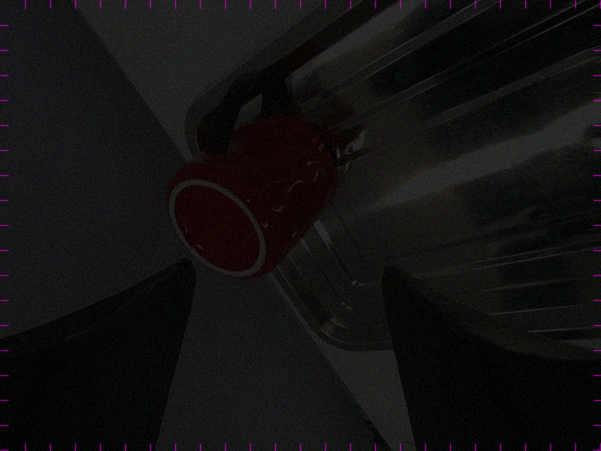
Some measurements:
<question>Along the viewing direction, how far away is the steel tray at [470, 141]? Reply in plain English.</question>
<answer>I'd say 21.4 centimetres.</answer>
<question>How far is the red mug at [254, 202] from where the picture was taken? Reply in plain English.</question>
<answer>The red mug at [254, 202] sits about 19.6 centimetres away.</answer>
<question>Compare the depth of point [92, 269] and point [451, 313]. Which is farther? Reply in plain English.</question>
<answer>Point [92, 269], it's more distant.</answer>
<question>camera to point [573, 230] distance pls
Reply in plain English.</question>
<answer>I'd say 21.5 centimetres.</answer>
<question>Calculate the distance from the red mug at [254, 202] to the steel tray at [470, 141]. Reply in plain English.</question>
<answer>13.0 centimetres</answer>
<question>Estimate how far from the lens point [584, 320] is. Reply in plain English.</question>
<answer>It's roughly 24.2 centimetres from the lens.</answer>
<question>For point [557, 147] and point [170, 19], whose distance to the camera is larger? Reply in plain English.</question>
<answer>Point [170, 19], by depth.</answer>
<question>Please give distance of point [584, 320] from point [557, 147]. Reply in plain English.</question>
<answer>roughly 12.4 centimetres</answer>
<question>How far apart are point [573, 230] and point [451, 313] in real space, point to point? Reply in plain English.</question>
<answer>They're about 17.5 centimetres apart.</answer>
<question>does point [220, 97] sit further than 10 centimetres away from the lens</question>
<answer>yes</answer>
